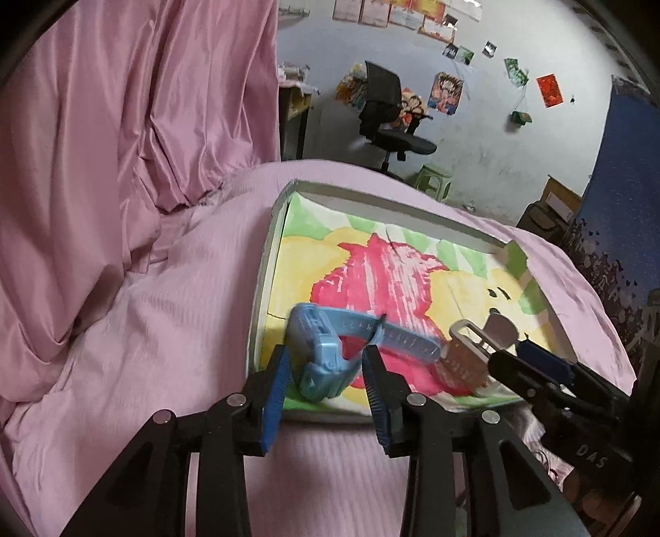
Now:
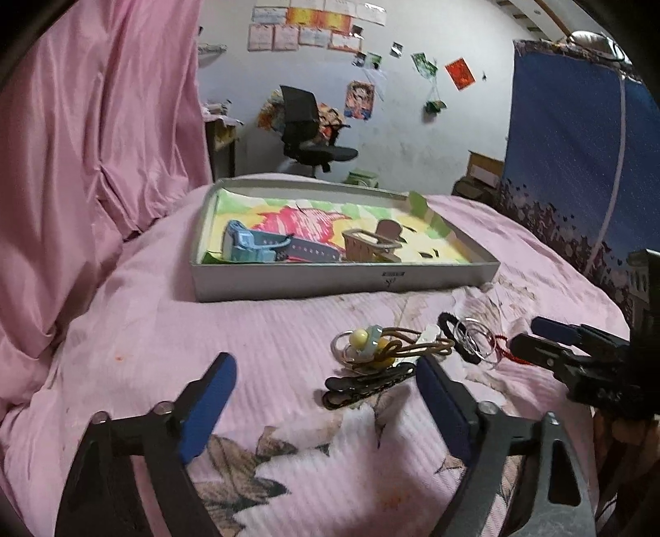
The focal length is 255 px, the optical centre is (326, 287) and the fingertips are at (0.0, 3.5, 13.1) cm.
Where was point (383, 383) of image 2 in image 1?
out of view
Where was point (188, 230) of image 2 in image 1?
[241, 263]
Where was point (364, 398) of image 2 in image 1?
out of view
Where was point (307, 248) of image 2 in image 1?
[403, 338]
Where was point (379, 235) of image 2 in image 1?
[489, 338]
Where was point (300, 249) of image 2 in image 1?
[395, 339]
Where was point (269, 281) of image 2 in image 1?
[356, 424]
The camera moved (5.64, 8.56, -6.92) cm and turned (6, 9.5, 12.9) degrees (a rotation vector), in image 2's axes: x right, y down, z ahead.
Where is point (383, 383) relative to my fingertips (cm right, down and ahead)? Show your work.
Same point in image 1: out of view, so can't triangulate
Estimated depth ≈ 12.2 cm
Right of the camera ≈ 2.9 cm
Down from the camera ≈ 4.9 cm
From the fingertips = (right, down, depth) - fingertips = (2.9, 4.9, 12.2) - (0.0, 3.5, 13.1) = (2.9, 1.4, -0.9) cm
If I closed now, would that point be between the fingertips? maybe
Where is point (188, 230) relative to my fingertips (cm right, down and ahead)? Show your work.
Same point in image 1: (241, 263)
Lens distortion: too large to triangulate
Estimated depth ≈ 27.7 cm
Right of the camera ≈ -17.1 cm
Down from the camera ≈ -7.1 cm
From the fingertips = (right, down, depth) - fingertips = (-17.1, -7.1, 27.7) - (0.0, 3.5, 13.1) = (-17.1, -10.6, 14.6) cm
If I closed now, would that point be between the fingertips? no
